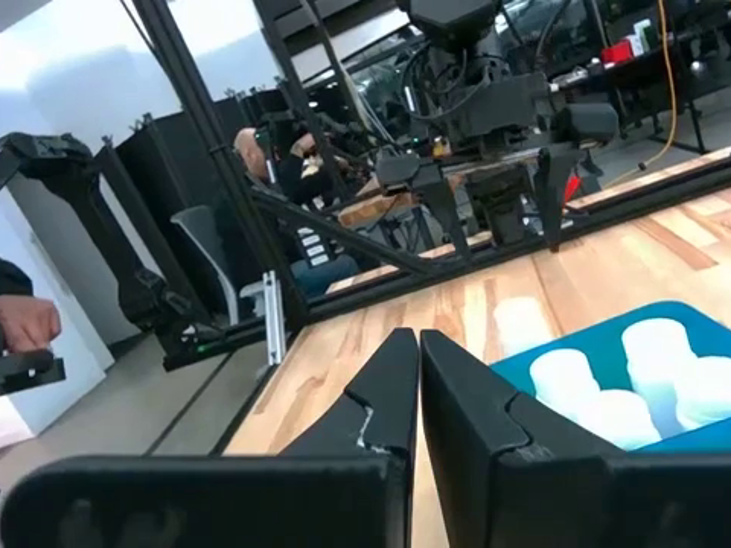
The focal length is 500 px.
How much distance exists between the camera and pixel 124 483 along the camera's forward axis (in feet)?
0.11

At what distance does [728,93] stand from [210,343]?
4412 millimetres

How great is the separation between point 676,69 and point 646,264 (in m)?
3.78

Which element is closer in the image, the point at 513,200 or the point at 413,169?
the point at 413,169

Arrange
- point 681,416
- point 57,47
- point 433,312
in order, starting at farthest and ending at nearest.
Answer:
point 57,47
point 433,312
point 681,416

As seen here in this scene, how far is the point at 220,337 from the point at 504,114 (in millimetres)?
697

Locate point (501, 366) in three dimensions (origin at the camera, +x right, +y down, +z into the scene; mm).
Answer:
(98, 66, 352)

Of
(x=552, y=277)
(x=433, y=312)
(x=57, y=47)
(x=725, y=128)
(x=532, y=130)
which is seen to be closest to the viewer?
(x=532, y=130)

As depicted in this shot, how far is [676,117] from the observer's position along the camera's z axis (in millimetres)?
3612

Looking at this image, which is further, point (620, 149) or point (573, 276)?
point (620, 149)

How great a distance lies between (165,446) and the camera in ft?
8.52

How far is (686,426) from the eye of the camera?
255 mm

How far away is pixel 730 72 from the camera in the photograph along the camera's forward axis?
11.425 feet

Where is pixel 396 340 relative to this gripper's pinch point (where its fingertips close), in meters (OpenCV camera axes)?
(-0.007, -0.005, -0.011)

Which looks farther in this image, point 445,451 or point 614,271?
point 614,271

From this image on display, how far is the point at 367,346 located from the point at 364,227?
1.21 m

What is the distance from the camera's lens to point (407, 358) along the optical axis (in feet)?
0.29

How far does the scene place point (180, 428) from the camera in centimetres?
274.9

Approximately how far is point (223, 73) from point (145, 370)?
2497 millimetres

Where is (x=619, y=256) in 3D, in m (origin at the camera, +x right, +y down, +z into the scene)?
(0.307, -0.021, 0.588)

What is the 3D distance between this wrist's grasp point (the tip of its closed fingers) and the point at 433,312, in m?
0.56

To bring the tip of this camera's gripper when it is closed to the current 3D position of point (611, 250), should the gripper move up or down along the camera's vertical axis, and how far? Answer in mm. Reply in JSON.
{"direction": "up", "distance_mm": 48}

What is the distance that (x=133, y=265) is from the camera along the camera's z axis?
32.24 inches

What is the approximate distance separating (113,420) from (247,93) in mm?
2531

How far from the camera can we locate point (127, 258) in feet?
2.65

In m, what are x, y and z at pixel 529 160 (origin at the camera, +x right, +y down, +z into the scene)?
(0.131, -0.090, 0.390)

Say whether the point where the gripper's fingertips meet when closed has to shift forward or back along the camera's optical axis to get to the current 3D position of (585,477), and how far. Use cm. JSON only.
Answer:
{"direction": "back", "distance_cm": 6.8}
